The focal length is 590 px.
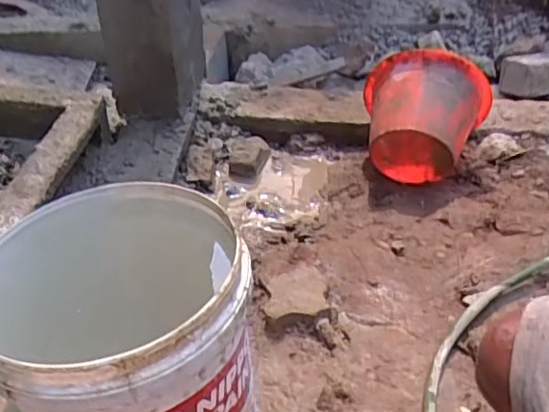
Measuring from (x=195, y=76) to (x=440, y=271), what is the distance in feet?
2.744

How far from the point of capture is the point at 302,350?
0.937 meters

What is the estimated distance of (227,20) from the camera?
203.3cm

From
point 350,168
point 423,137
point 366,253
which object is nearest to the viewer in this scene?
point 366,253

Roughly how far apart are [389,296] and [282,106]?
0.695 meters

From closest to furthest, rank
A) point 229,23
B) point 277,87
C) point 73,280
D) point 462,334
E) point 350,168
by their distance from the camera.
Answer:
point 73,280 → point 462,334 → point 350,168 → point 277,87 → point 229,23

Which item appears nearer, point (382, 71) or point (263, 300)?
point (263, 300)

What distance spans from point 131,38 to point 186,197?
77.6 centimetres

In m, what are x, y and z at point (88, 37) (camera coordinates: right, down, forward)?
(-0.622, -0.566, 1.936)

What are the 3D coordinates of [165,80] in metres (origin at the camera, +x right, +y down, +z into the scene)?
(-0.268, -0.310, 1.433)

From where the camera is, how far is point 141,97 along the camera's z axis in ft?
4.759

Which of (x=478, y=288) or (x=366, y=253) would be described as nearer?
(x=478, y=288)

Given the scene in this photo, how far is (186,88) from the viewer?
1.495m

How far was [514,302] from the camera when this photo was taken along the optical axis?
1026mm

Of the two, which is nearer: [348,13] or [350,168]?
[350,168]

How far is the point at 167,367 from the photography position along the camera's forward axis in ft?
1.747

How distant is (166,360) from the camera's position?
1.741 feet

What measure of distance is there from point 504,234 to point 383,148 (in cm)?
31.1

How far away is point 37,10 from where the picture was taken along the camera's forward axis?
2133 mm

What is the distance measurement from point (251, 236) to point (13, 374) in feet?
2.469

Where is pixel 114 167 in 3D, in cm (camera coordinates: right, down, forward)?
(-36.7, -8.7, 132.7)

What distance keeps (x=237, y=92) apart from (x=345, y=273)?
2.305 feet

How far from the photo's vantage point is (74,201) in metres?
0.728
